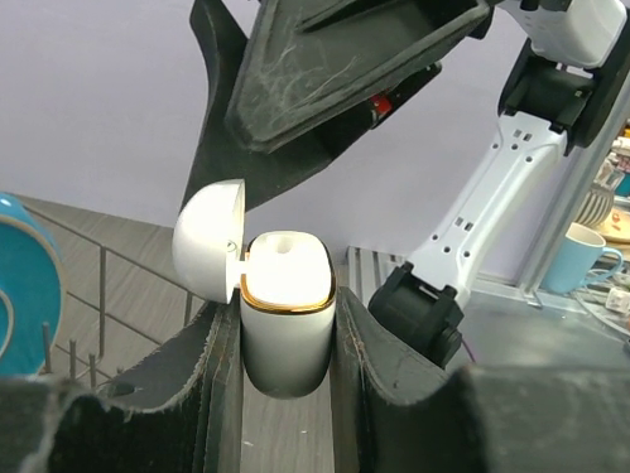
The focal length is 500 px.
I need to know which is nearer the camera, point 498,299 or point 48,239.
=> point 48,239
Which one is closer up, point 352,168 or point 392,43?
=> point 392,43
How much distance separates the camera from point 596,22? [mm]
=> approximately 394 mm
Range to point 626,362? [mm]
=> approximately 704 mm
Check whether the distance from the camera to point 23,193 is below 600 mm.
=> no
